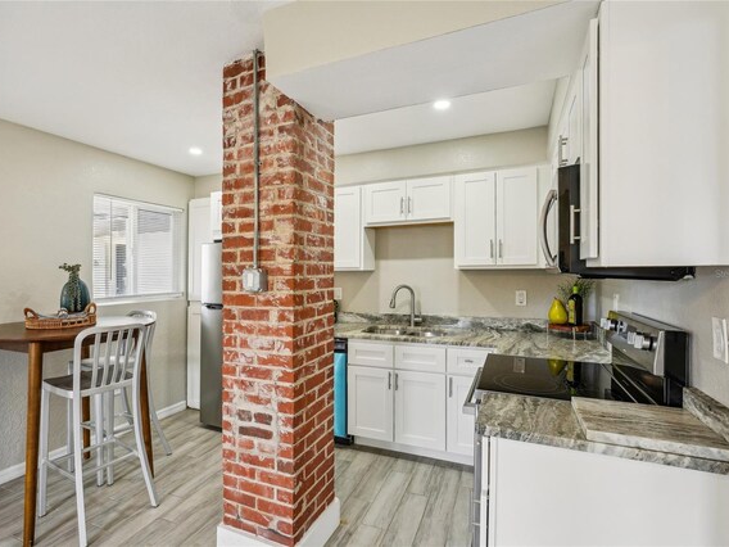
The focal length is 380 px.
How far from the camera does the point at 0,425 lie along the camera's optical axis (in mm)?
2479

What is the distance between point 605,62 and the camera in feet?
3.56

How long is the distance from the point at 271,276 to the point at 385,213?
1.63 meters

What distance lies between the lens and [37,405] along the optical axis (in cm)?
192

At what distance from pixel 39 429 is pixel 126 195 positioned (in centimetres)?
215

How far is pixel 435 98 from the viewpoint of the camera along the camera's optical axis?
5.69 ft

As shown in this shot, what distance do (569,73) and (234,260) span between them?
1.64 m

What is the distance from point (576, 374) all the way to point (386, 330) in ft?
5.82

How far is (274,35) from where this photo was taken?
154 centimetres

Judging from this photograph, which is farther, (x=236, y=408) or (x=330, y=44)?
(x=236, y=408)

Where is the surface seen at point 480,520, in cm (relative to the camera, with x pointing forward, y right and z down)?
(122, 37, 78)

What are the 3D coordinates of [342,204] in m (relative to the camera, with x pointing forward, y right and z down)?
(3.35, -0.20, -0.61)

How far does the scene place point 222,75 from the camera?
6.60 feet

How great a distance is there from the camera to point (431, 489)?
2444mm

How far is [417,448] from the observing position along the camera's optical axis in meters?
2.84

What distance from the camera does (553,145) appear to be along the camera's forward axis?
8.01 feet

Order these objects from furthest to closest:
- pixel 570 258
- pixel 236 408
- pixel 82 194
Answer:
pixel 82 194
pixel 236 408
pixel 570 258

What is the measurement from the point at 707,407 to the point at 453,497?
1.64m

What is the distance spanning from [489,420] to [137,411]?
2093mm

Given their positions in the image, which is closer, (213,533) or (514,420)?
(514,420)

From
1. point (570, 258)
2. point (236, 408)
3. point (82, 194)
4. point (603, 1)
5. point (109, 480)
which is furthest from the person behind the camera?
point (82, 194)

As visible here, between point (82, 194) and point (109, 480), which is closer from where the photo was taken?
point (109, 480)

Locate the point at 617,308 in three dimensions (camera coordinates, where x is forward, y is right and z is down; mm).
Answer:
(2133, 1384, 193)
